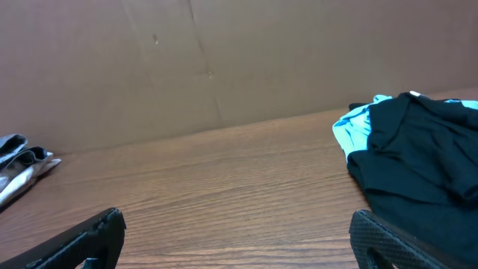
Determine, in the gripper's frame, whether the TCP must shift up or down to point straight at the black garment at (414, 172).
Down

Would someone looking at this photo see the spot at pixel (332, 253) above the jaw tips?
No

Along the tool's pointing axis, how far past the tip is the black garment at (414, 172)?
19.4 centimetres

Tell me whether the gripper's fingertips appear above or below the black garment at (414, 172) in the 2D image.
Below

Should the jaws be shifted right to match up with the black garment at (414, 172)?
Yes

